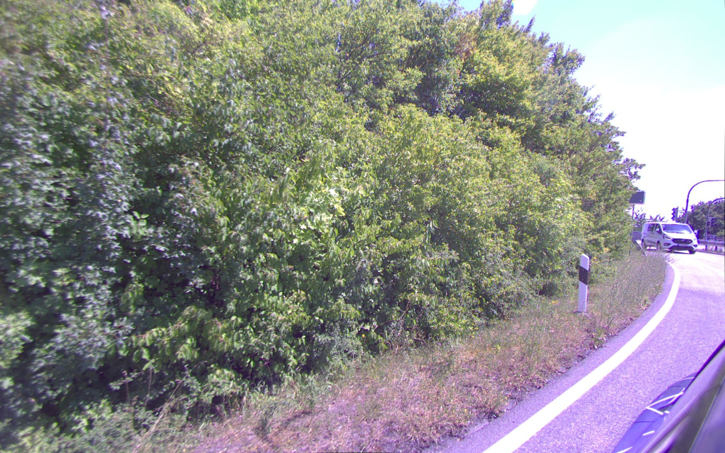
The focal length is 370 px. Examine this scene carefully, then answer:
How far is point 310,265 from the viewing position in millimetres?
4167

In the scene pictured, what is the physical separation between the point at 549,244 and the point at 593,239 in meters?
3.41

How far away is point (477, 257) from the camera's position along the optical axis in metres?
7.20

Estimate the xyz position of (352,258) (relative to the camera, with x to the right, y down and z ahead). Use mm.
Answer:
(-54, 396, 4204)

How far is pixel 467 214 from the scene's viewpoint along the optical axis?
5.79 meters

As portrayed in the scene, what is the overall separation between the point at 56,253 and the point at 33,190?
44 centimetres

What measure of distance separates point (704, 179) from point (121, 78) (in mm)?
41975

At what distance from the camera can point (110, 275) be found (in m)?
2.79

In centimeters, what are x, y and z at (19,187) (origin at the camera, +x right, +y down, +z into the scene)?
(-208, -20, 230)

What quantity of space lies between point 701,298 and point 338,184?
868 cm

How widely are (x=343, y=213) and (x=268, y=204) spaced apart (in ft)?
3.69

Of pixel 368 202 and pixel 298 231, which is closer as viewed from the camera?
pixel 298 231

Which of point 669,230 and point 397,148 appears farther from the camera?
point 669,230

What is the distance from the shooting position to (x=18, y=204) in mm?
2694

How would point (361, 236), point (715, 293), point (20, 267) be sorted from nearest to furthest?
point (20, 267) → point (361, 236) → point (715, 293)

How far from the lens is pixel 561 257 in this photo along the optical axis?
8.54m

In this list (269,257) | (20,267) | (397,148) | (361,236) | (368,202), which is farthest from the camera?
(397,148)

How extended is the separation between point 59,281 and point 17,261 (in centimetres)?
55

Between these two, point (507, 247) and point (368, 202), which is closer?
point (368, 202)

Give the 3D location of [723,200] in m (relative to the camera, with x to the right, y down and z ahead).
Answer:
(50.82, -2.91, 52.08)

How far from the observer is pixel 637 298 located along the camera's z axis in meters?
7.14

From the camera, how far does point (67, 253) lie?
255cm

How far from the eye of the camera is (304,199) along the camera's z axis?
13.1ft
